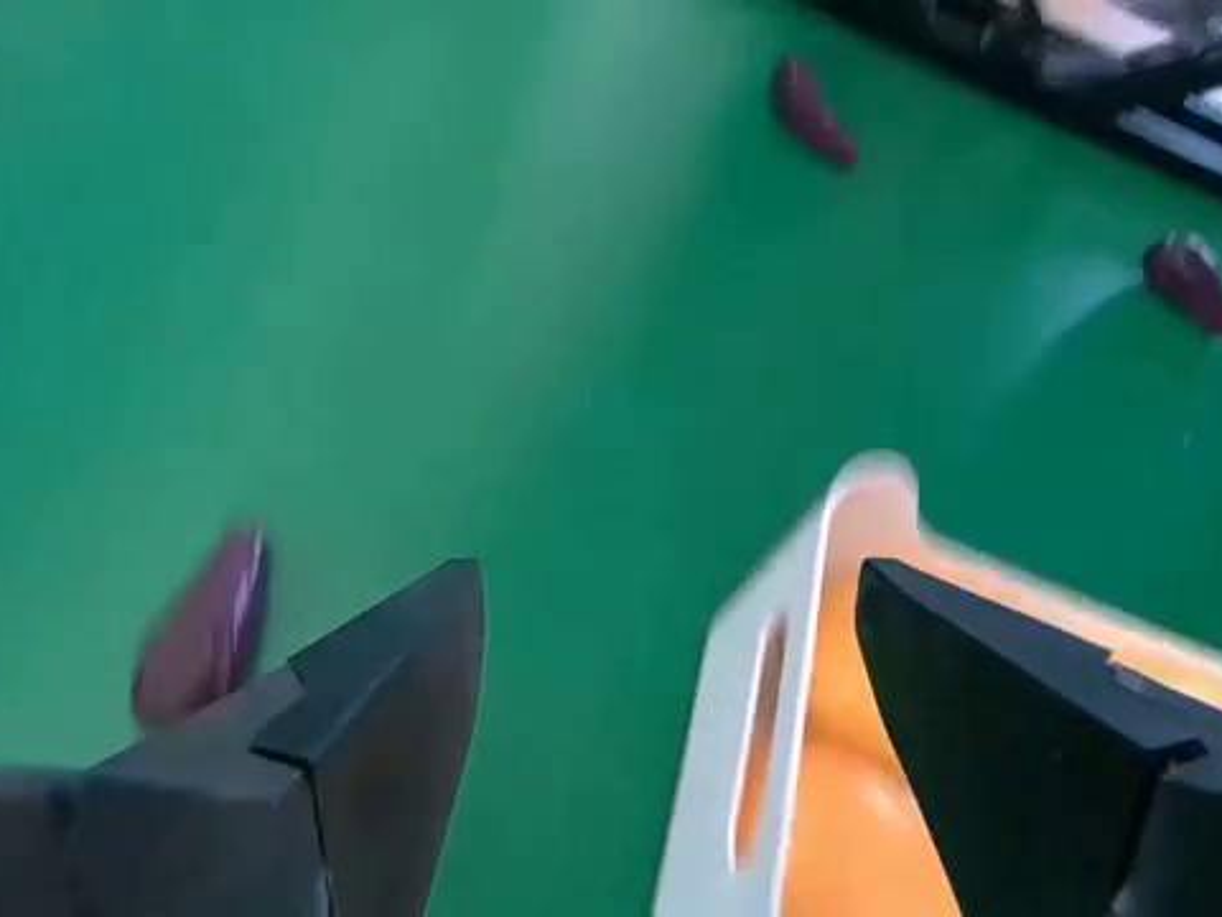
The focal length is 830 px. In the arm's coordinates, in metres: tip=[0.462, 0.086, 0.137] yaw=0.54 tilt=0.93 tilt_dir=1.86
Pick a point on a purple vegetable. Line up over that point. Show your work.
Purple vegetable: pixel (207, 625)
Where the gripper would land: (483, 788)
Gap right in the picture ≈ -0.074 m
Gap up in the picture ≈ 0.030 m
Picture right, in the arm's axes = (cos(yaw), sin(yaw)) = (cos(0.54), sin(0.54)) = (0.858, 0.514)
Picture up, in the arm's axes = (-sin(yaw), cos(yaw)) = (-0.514, 0.858)
Move = gap right × picture right + gap up × picture up = -0.074 × (0.858, 0.514) + 0.030 × (-0.514, 0.858) = (-0.079, -0.012) m
Target = tip + move = (0.462, 0.086) + (-0.079, -0.012) = (0.383, 0.074) m
Length of the move = √((-0.079)² + (-0.012)²) = 0.080 m
Lined up already (within 0.02 m)? 0.080 ≥ 0.02, so no
